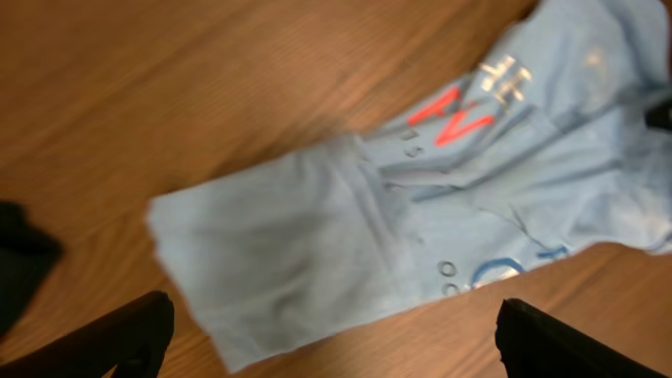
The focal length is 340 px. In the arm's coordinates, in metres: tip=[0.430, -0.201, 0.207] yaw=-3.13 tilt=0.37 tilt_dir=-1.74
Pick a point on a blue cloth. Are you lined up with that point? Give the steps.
Blue cloth: at (515, 173)
Spot straight below the gripper: (320, 210)
Gap right in the image ≈ 0.171 m
Gap up in the image ≈ 0.030 m
Image right, in the arm's axes = (cos(yaw), sin(yaw)) = (cos(-3.13), sin(-3.13)) = (-1.000, -0.012)
Image up, in the arm's axes = (-sin(yaw), cos(yaw)) = (0.012, -1.000)
Move = gap right × image right + gap up × image up = 0.171 × (-1.000, -0.012) + 0.030 × (0.012, -1.000) = (-0.171, -0.032) m
Goal = tip + move = (0.430, -0.201) + (-0.171, -0.032) = (0.259, -0.233) m
Length of the move = √((-0.171)² + (-0.032)²) = 0.174 m
Lined up (within 0.02 m)? 0.174 ≥ 0.02, so no
